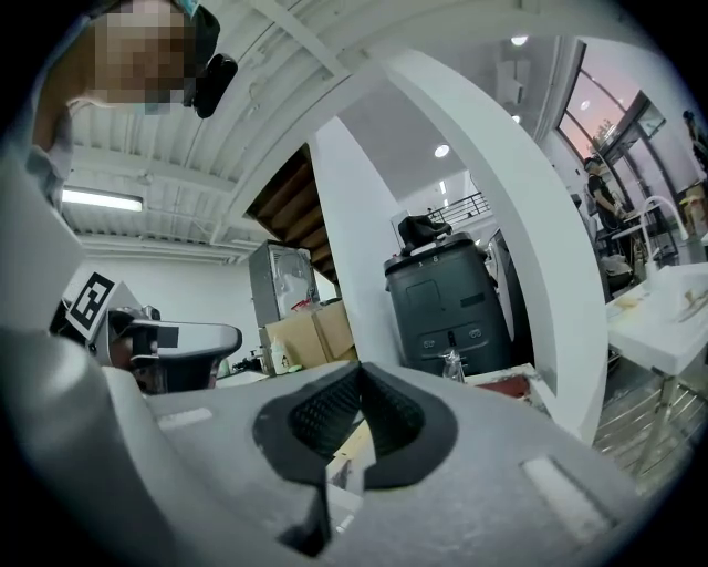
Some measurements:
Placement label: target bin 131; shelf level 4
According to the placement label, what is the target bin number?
The target bin number is 131.
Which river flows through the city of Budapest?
The Danube flows through Budapest.
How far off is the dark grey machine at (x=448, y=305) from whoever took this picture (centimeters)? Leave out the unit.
75
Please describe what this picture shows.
The picture is a fisheye view past a gripper with dark, textured fingers into a bright indoor space with white walls, a large dark case or machine, cardboard boxes, a white table and people.
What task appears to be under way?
No specific task is evident, as the gripper does not appear to be holding anything.
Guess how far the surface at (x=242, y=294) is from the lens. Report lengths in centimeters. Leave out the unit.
282
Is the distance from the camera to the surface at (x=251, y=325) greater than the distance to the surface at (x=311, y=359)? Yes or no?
Yes
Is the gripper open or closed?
Slightly open.
